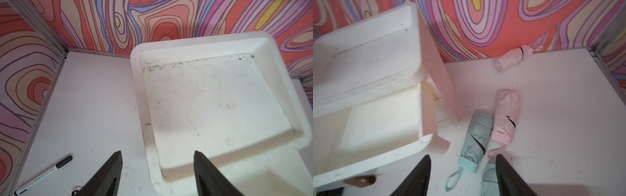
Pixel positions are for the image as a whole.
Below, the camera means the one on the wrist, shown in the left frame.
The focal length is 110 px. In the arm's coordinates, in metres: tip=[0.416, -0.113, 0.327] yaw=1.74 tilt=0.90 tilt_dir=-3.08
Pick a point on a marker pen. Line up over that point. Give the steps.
Marker pen: pixel (44, 172)
Where the gripper would land: (152, 155)
Error right in the picture ≈ -0.288 m
Error up in the picture ≈ -0.053 m
Picture right, in the arm's axes = (cos(yaw), sin(yaw)) = (cos(1.74), sin(1.74)) = (-0.168, 0.986)
Picture up, in the arm's axes = (-sin(yaw), cos(yaw)) = (-0.986, -0.168)
Move = error right × picture right + error up × picture up = -0.288 × (-0.168, 0.986) + (-0.053) × (-0.986, -0.168) = (0.101, -0.275) m
New position = tip + move = (0.416, -0.113) + (0.101, -0.275) = (0.517, -0.388) m
Length of the move = √(0.101² + (-0.275)²) = 0.293 m
Already lined up (within 0.02 m)? 0.293 ≥ 0.02, so no
